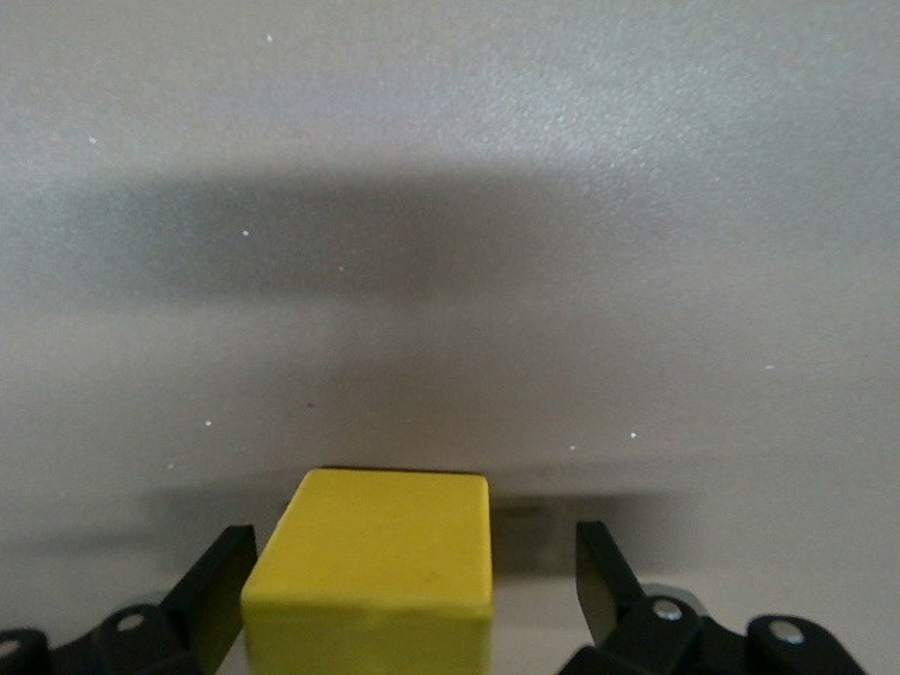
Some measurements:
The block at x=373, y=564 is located 48 millimetres from the end effector's fingertips.
